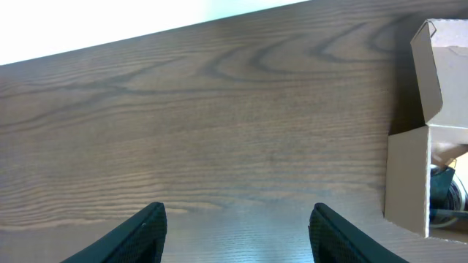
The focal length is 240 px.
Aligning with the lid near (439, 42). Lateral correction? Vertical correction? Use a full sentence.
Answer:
For the TCP to aim directly at the lid, the required in-plane correction is 29.7 cm to the right and 3.8 cm up.
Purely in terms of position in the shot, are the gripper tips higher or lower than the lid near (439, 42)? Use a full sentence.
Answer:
In the shot, the gripper tips appear lower than the lid near (439, 42).
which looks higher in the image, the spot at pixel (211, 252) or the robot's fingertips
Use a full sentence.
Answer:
In the image, the robot's fingertips appear higher than the spot at pixel (211, 252).
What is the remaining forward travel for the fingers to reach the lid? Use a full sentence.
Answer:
The lid lies ahead of the gripper tips, along the gripper axis, by 29.5 cm.
